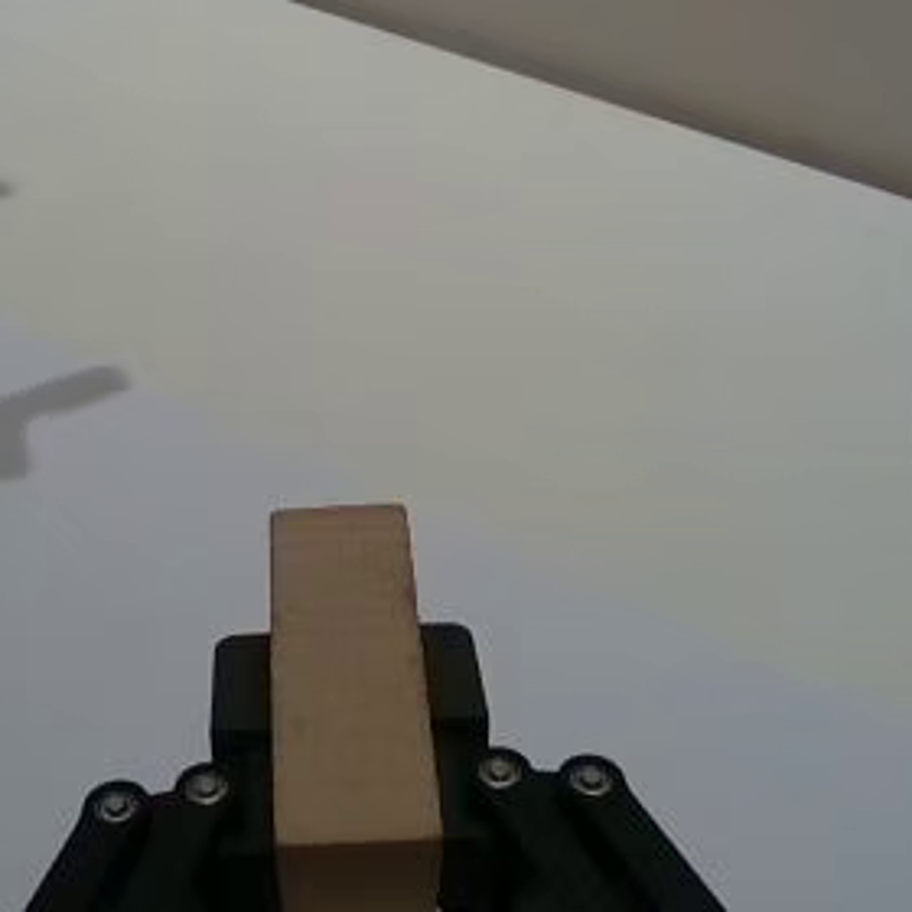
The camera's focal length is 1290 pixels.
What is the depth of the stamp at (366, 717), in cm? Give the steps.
Actual span ≈ 1.8 cm
Edge pixels: (272, 722), (428, 715)
Span in the image = √((428 - 272)² + (722 - 715)²) = 156 px
Distance from the camera = focal length × actual span / span in the image = 1290 × 1.8 / 156 = 14.9 cm
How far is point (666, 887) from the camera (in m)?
0.125
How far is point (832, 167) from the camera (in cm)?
38.1
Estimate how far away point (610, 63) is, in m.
0.402
